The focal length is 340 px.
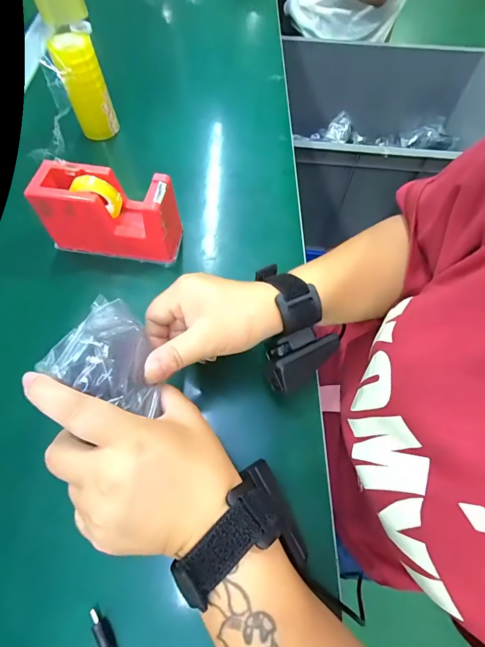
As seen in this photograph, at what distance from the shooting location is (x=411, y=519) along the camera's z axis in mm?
198

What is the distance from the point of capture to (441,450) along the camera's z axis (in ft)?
0.66

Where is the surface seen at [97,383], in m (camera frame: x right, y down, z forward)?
(-0.083, 0.034, 0.192)

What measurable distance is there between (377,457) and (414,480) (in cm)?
3.5

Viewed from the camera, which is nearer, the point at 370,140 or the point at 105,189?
the point at 105,189

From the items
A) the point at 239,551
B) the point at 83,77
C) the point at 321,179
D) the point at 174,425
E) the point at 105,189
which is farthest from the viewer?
the point at 321,179

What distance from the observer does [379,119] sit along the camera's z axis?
936mm

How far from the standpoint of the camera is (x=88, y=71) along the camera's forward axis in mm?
394

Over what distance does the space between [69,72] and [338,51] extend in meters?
0.70

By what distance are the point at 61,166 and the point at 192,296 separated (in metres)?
0.20

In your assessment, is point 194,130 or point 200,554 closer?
point 200,554

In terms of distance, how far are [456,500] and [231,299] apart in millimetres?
181

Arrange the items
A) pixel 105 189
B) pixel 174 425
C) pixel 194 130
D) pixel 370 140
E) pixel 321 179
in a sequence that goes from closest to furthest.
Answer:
pixel 174 425, pixel 105 189, pixel 321 179, pixel 370 140, pixel 194 130

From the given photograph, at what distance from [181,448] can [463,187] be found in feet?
0.75

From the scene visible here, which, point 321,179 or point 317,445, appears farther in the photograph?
point 321,179

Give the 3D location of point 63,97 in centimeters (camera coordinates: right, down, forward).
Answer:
(-20.6, -26.1, 38.9)

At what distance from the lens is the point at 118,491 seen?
17.2 cm

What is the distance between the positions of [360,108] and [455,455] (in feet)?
3.28

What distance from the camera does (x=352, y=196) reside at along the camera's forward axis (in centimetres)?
71.0

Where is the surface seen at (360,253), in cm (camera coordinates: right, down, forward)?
(10.5, -6.2, 29.9)

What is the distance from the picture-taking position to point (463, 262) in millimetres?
213

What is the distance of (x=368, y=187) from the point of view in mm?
685

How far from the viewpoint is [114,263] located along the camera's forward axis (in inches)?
14.37
